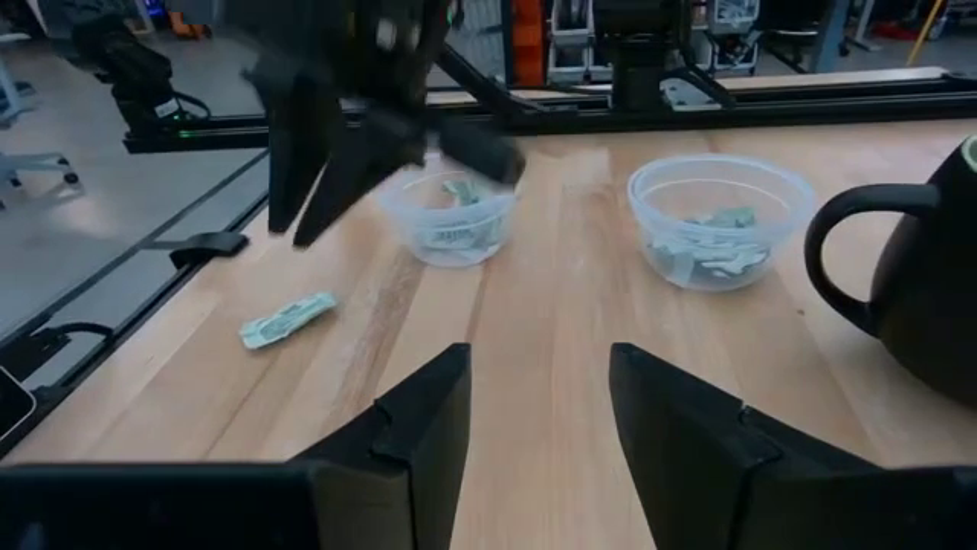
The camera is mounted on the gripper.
Ignoring sideways offset, the mug located at (918, 313) is ahead of the fingertips along the gripper's axis by 10 centimetres.
Centering the tool tip on the mug located at (918, 313) calls for a sideways translation of 17 centimetres right.
